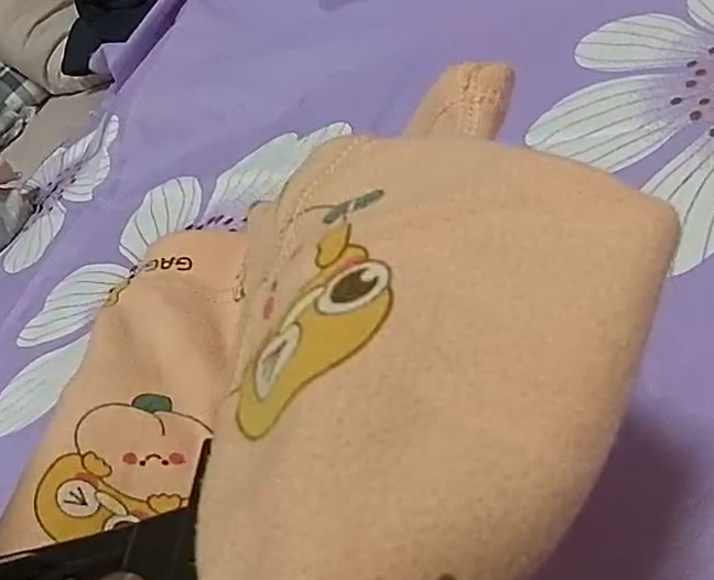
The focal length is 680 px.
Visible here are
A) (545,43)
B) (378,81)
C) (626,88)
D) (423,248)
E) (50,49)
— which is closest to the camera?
(423,248)

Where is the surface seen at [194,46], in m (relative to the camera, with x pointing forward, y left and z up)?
(0.538, 0.135, 0.207)

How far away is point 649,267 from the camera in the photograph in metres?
0.087

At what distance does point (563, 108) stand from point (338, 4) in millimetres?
263

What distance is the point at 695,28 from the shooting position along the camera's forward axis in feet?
1.047

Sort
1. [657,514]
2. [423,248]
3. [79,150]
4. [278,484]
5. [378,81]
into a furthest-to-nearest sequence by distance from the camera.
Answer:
[79,150], [378,81], [657,514], [423,248], [278,484]

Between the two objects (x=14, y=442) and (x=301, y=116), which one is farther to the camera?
(x=301, y=116)

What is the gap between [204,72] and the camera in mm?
522

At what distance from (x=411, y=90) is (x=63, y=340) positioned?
0.261m

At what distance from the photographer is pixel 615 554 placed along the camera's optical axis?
165 millimetres

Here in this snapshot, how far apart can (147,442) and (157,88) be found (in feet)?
1.392

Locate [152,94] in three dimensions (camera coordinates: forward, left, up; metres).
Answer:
(0.521, 0.165, 0.161)

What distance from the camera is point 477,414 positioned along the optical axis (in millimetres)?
76

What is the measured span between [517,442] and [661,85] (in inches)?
11.41

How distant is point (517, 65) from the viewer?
1.214ft

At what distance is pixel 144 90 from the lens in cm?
52.6

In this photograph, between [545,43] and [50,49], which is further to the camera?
[50,49]

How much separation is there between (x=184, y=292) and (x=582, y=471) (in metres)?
0.161

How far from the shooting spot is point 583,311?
8.5cm

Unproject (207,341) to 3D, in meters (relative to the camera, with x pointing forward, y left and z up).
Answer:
(0.194, 0.044, -0.015)

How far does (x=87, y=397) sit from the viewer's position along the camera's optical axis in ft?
0.581

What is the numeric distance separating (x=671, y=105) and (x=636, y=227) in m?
0.239

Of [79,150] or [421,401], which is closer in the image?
[421,401]
